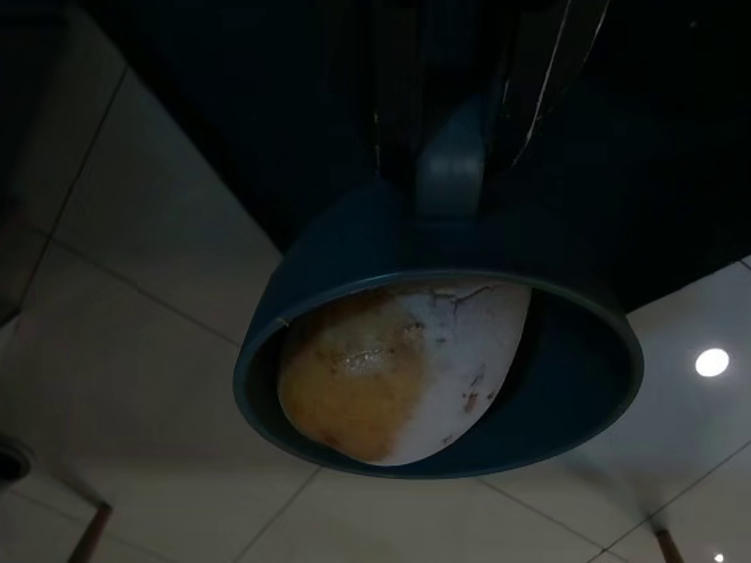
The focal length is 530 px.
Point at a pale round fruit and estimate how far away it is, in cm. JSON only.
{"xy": [400, 370], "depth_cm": 10.5}
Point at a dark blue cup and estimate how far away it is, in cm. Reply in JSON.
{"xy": [574, 370], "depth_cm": 13.1}
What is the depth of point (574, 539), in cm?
111.3
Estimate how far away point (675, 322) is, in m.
0.886
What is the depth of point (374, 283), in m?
0.077
